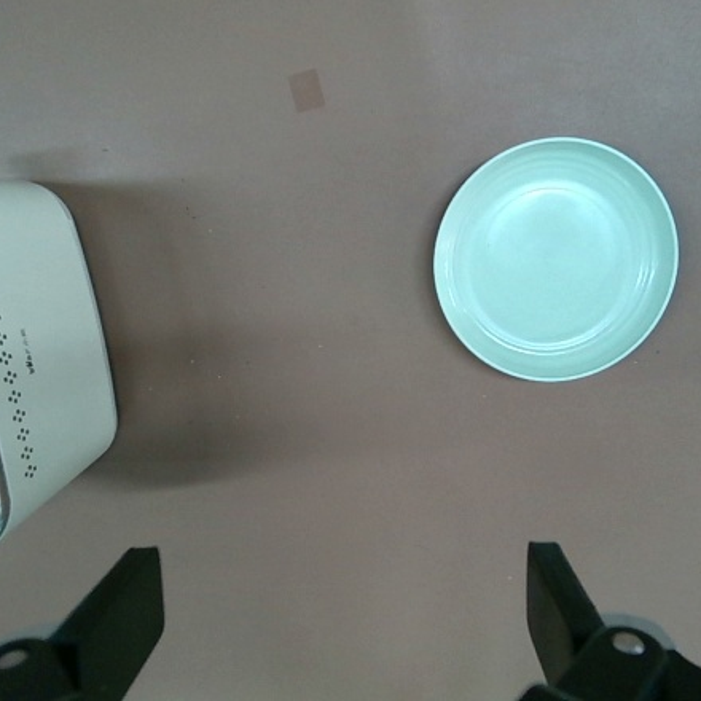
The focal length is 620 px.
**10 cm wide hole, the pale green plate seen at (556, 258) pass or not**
No.

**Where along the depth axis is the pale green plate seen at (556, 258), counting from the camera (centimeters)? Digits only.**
52.0

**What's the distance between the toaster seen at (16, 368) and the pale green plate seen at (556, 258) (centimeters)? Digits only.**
41.4

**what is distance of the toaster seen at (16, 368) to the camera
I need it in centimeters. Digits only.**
40.9

